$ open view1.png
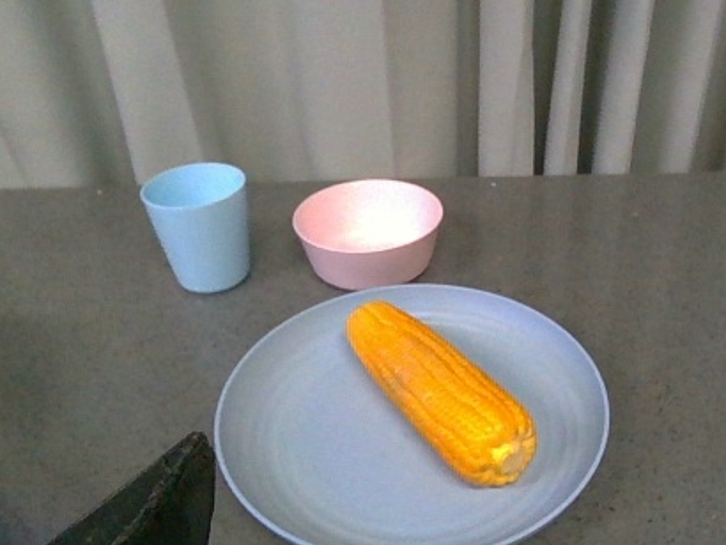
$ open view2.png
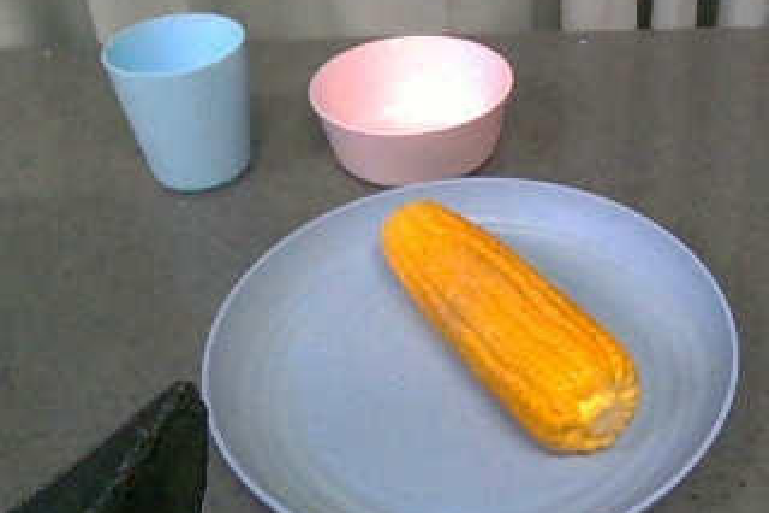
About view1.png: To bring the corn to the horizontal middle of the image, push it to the left.
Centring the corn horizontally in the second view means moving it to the left.
